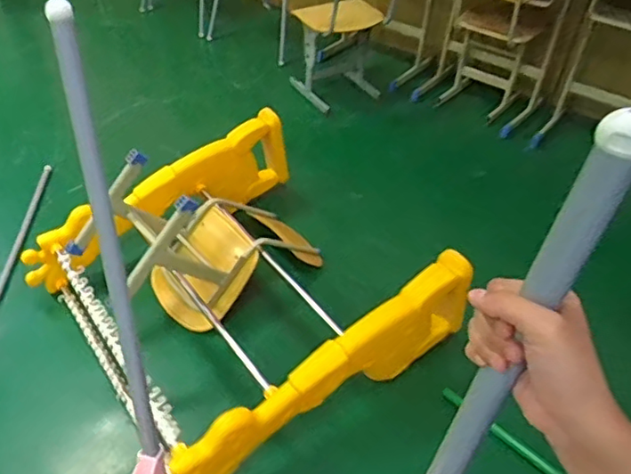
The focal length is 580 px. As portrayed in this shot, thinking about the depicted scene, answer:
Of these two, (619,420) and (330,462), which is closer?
(619,420)

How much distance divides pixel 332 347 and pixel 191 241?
78.1 cm

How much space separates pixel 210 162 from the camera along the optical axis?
85.63 inches

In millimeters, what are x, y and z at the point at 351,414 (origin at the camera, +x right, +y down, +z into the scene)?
(102, 518, 1742)

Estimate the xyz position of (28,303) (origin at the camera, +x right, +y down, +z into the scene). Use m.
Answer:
(-0.982, 0.228, 1.921)

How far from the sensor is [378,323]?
5.693 ft

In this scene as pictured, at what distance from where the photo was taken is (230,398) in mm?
1815

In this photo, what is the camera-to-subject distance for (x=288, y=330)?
1.924 metres

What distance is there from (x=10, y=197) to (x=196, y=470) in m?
1.540

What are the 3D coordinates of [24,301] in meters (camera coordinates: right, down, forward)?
(-0.996, 0.222, 1.918)

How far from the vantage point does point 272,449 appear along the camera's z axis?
5.392 ft

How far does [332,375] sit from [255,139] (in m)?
1.067

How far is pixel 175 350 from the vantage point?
5.973 ft

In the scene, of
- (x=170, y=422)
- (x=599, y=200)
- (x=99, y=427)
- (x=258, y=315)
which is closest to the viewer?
(x=599, y=200)

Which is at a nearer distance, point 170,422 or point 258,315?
point 170,422

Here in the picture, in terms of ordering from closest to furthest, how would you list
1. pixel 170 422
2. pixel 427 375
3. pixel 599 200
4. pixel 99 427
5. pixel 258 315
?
pixel 599 200 < pixel 170 422 < pixel 99 427 < pixel 427 375 < pixel 258 315

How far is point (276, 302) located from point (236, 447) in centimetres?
66.5

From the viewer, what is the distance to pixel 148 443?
2.777 feet

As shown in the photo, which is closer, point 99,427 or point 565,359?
point 565,359

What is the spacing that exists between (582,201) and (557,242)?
0.113 feet

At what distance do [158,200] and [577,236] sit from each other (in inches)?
72.17

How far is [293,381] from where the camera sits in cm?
149.4

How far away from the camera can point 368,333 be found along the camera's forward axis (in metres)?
1.743
